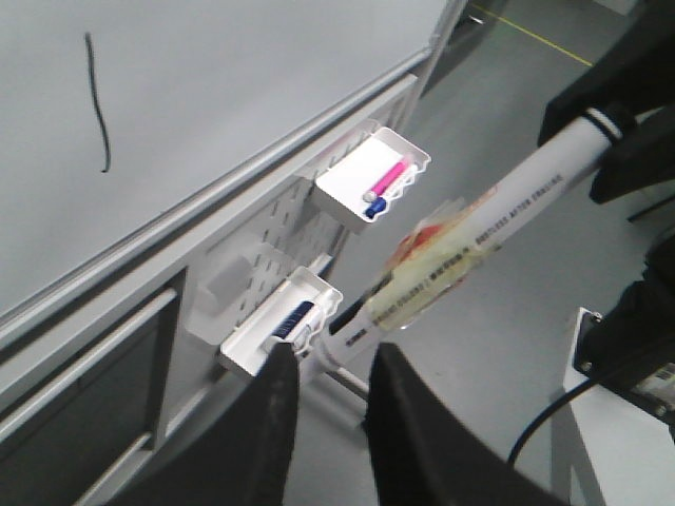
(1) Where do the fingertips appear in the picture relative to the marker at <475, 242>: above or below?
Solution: below
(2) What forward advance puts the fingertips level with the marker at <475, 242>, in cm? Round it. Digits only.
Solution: 4
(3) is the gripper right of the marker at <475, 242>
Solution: no
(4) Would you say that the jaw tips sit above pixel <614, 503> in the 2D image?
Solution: yes
